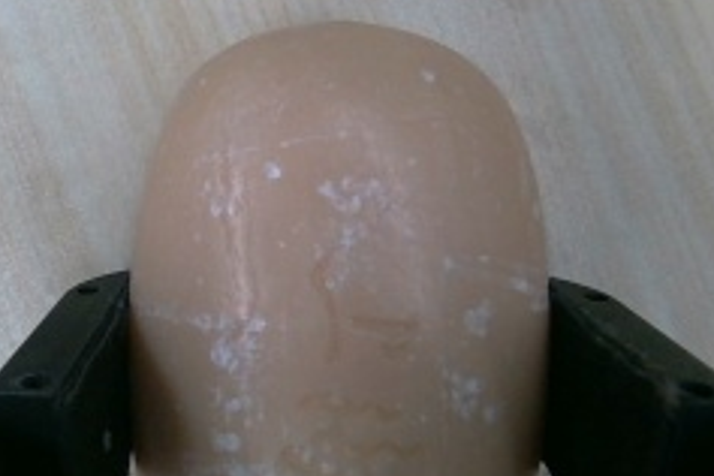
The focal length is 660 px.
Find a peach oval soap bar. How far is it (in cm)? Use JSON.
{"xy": [341, 266], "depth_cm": 7.1}
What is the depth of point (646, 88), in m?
0.108
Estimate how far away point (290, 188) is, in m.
0.072
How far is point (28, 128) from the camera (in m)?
0.105
